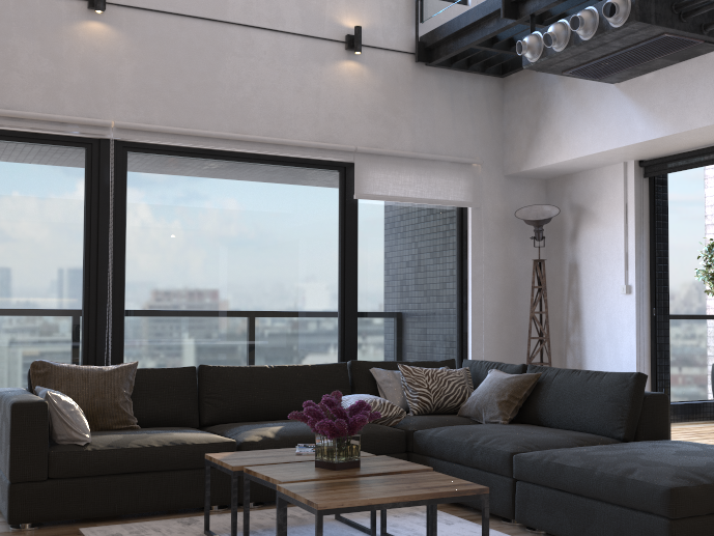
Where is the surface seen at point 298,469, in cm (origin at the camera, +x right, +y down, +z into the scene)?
(-23, 80, 366)

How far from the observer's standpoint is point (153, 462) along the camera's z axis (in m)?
4.45

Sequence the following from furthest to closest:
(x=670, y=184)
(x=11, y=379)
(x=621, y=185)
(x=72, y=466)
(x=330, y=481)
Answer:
(x=670, y=184) → (x=621, y=185) → (x=11, y=379) → (x=72, y=466) → (x=330, y=481)

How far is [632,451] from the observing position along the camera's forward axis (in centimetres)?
394

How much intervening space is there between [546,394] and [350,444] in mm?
1787

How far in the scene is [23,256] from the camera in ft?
18.1

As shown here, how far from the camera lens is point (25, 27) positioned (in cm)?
550

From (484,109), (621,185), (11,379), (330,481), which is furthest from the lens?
(484,109)

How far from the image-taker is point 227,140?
5.97 meters

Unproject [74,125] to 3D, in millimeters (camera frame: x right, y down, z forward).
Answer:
(-1672, -841, 5573)

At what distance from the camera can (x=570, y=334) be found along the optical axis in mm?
6737

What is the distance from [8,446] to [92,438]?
0.40m

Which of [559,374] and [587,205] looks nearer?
[559,374]

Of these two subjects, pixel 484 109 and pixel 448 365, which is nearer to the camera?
pixel 448 365

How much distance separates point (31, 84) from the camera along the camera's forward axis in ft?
18.0

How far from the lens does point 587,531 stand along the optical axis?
12.1 feet

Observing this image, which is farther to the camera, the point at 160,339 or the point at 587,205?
the point at 587,205

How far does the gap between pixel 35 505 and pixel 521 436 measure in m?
2.28

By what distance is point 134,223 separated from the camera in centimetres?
579

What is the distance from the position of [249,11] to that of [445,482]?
151 inches

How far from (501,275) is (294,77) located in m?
2.10

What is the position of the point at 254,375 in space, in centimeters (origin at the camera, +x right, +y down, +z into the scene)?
(-60, 64, 547)

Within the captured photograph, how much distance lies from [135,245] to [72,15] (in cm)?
142
